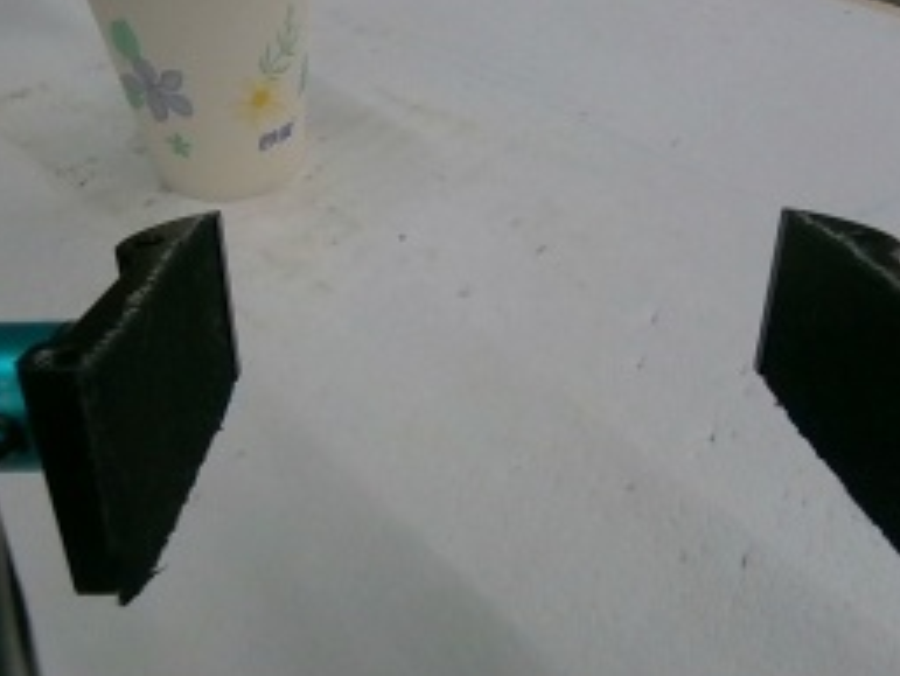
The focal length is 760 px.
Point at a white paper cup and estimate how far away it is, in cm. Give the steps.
Position in the image: (208, 36)
Endpoints: (106, 42), (306, 42)
Size in pixels = 306 − 106 = 200 px
Physical size ≈ 5.7 cm
Distance = focal length × physical size / size in pixels = 760 × 5.7 / 200 = 21.7 cm
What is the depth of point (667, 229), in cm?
25.1
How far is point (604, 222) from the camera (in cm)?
25.3
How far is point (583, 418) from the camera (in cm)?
19.4
